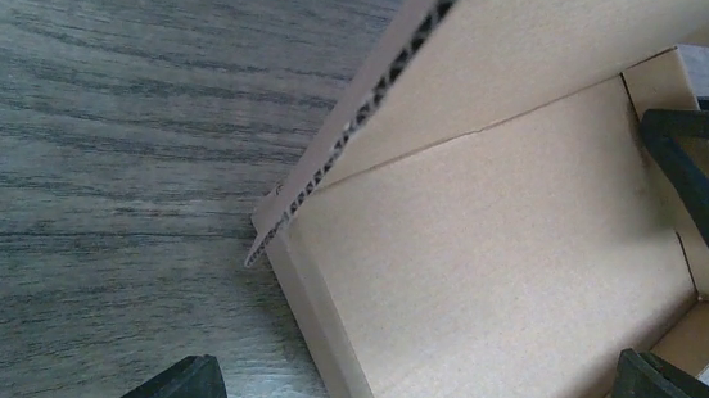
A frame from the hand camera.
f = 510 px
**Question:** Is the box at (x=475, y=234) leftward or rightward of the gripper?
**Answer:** Right

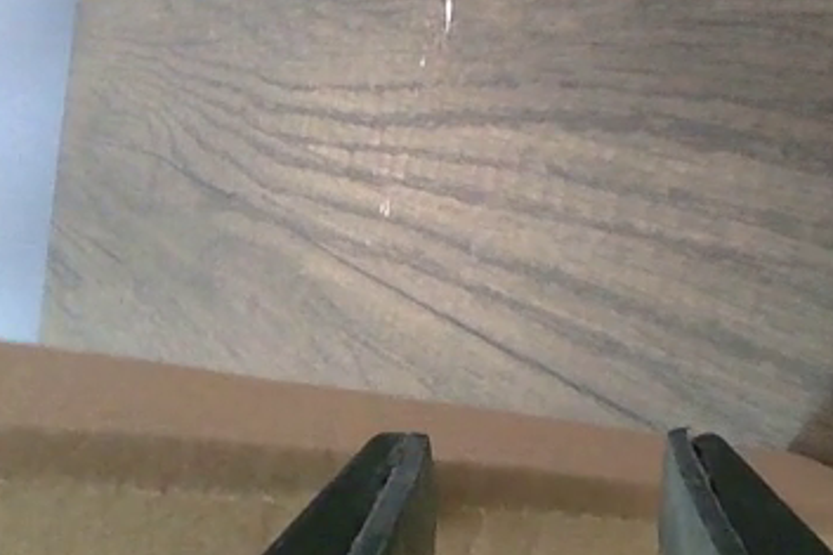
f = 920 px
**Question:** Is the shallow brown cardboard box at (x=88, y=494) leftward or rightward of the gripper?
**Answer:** Left

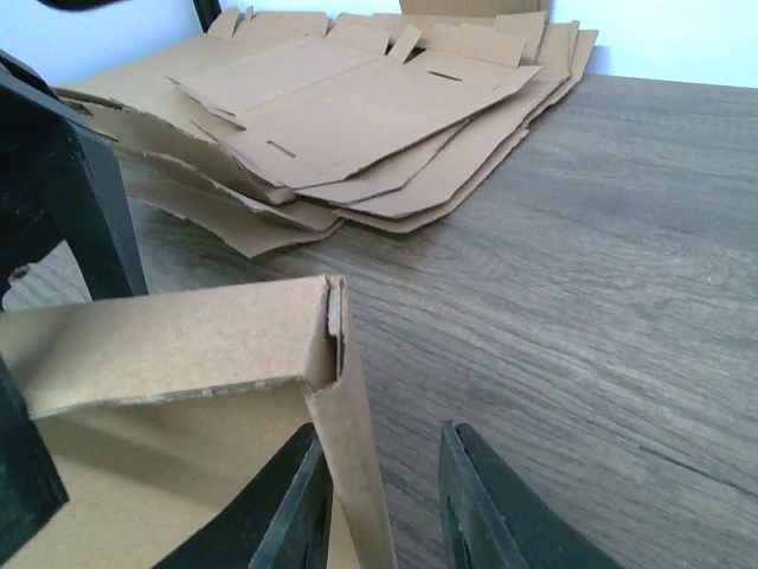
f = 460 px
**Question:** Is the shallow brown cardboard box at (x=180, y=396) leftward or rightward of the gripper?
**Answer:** Left

